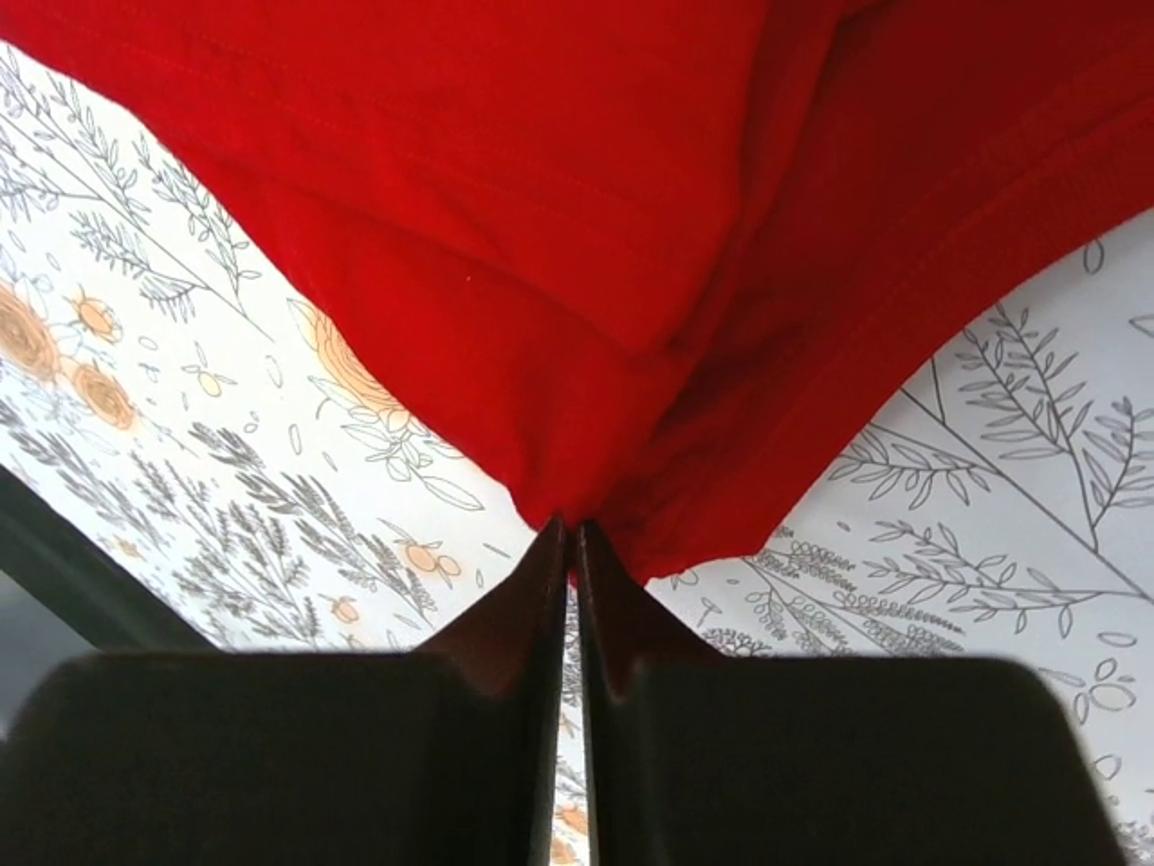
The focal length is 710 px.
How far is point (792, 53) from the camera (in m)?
0.106
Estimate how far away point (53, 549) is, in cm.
36.5
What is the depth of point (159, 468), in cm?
27.4
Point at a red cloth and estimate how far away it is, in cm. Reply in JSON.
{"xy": [642, 244], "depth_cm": 12.5}
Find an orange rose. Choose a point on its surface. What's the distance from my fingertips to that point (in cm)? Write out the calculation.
Where the fingertips would meet: pixel (571, 532), depth ~ 14.9 cm
Orange rose: pixel (98, 388), depth ~ 26.0 cm
Forward = object depth - fingertip depth = 26.0 - 14.9 = 11.1 cm
Right of the fingertips ~ -17.7 cm
Down from the fingertips ~ -3.9 cm
Total distance = sqrt(forward**2 + right**2 + down**2) = sqrt(11.1**2 + (-17.7)**2 + (-3.9)**2) = 21.3 cm
